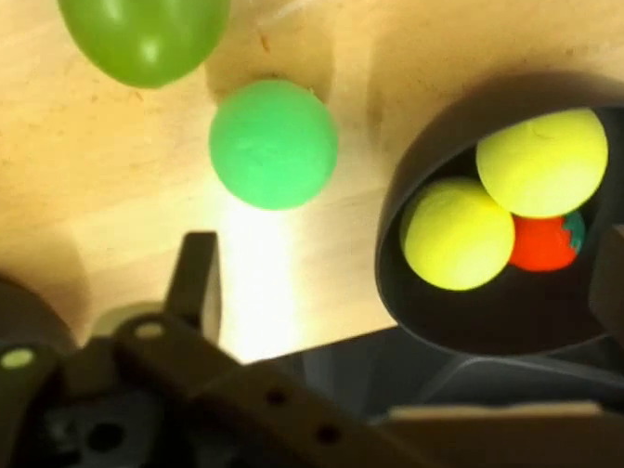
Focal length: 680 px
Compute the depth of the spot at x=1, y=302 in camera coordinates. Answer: about 37.7 centimetres
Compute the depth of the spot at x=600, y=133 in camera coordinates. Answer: about 30.2 centimetres
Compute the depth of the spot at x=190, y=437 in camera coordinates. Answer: about 9.6 centimetres
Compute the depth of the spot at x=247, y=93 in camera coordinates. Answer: about 30.4 centimetres
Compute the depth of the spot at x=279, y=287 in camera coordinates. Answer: about 41.3 centimetres
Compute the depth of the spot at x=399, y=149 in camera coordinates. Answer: about 35.3 centimetres
